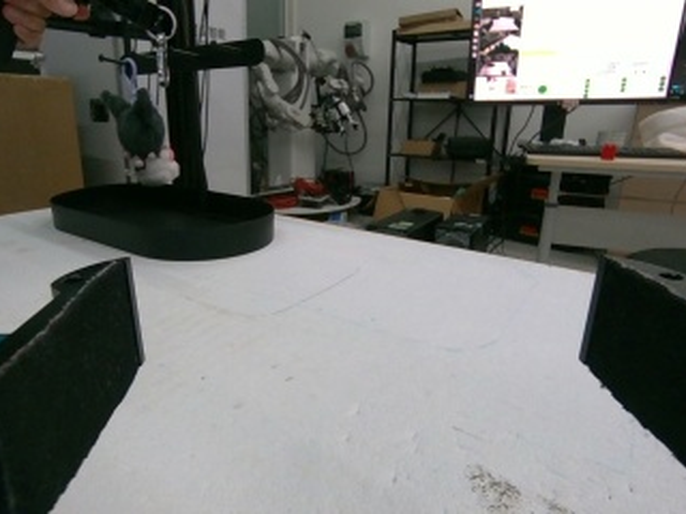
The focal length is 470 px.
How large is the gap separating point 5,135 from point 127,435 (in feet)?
5.950

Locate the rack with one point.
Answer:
(185, 106)

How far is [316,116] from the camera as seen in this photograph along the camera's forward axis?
117.77 inches

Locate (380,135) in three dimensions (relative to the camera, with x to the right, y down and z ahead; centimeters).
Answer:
(27.2, -89.5, 347.2)

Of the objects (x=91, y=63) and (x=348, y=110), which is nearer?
(x=91, y=63)

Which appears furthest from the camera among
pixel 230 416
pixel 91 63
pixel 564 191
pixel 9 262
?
pixel 564 191

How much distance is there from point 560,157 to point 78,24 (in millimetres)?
1377

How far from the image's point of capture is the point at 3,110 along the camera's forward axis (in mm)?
1528

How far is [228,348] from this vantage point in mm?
268

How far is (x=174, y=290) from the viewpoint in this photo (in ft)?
1.144

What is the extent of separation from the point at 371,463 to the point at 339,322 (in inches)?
4.97

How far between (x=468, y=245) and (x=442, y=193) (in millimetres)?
1088

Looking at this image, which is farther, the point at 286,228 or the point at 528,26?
the point at 528,26

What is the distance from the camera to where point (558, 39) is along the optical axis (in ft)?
5.030

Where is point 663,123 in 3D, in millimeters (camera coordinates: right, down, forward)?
(996, -418, 1513)

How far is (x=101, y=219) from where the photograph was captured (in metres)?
0.438

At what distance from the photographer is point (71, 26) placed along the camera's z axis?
1155mm

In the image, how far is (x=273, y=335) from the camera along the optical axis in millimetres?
285
